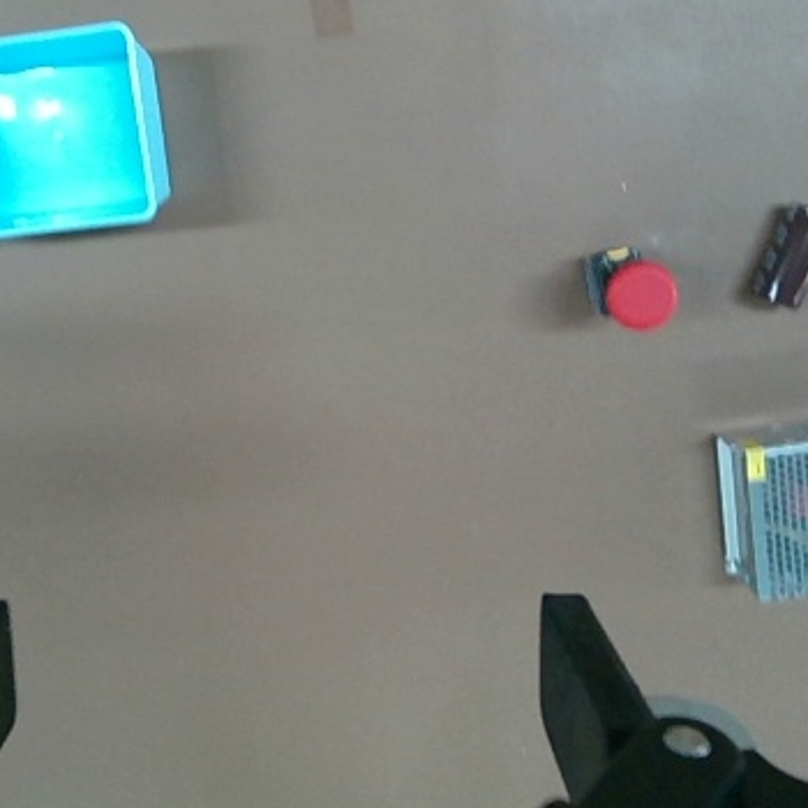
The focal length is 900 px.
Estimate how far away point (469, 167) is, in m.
0.558
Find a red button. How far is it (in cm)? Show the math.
Position in the image: (640, 292)
Endpoints: (606, 295), (677, 295)
Apparent size = 677 − 606 = 71 px
Real size ≈ 3.9 cm
Distance = focal length × real size / apparent size = 900 × 3.9 / 71 = 49.4 cm
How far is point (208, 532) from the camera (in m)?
0.598
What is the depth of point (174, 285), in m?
0.575
